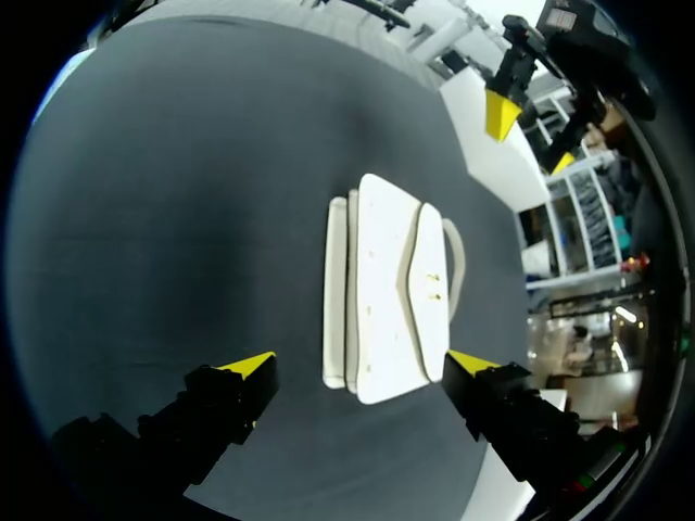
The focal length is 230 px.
Report the point-to-point distance between the spot at pixel (x=457, y=149) and the spot at pixel (x=534, y=312). Use cm. Roughly is fine.
Looks like 235 cm.

How far is the spot at pixel (x=399, y=409) from me, looking through this camera? Use cm. Roughly is fine.
Its depth is about 25 cm.

Does the camera see the spot at pixel (x=457, y=149) at a greater distance than the spot at pixel (x=282, y=164)? (yes/no)
yes

In terms of distance from the camera, by what margin does the spot at pixel (x=392, y=123) exceed the spot at pixel (x=326, y=264)? Use cm. Roughly is fine.
The spot at pixel (x=392, y=123) is 12 cm farther back.

Tell me the distance from the viewpoint to the spot at pixel (x=305, y=302). Use cm. Roughly is fine.
About 21 cm from the camera.

Find the distance between the spot at pixel (x=534, y=312) and the camera. Use cm. Roughly is fine.
Depth: 195 cm.

Distance between the spot at pixel (x=326, y=264) and the spot at pixel (x=282, y=164) please
Use cm. Roughly is fine.
Roughly 12 cm.

